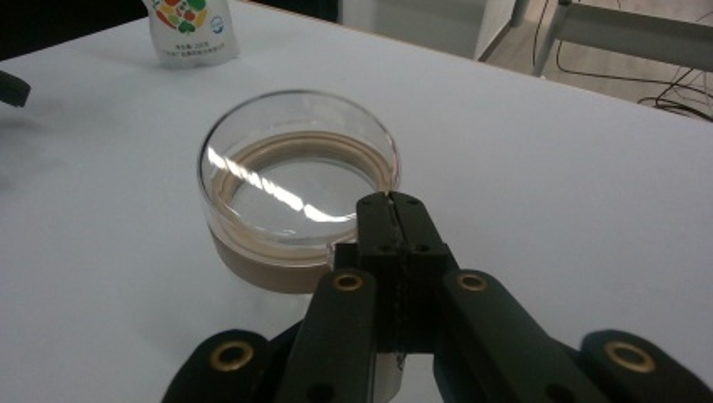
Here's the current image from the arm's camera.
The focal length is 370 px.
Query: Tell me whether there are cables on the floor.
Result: Yes, there are dark cables on the floor.
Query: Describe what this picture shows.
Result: A black gripper is positioned at a clear round container with a brownish band around its lower part, on a white table with a printed pouch behind it and cables on the floor in the background.
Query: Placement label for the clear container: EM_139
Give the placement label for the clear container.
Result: The placement label for the clear container is EM_139.
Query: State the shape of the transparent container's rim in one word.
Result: Round
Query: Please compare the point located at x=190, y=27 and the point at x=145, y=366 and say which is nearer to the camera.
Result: the point at x=145, y=366
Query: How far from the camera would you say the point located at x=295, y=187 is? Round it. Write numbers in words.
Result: seventeen centimetres
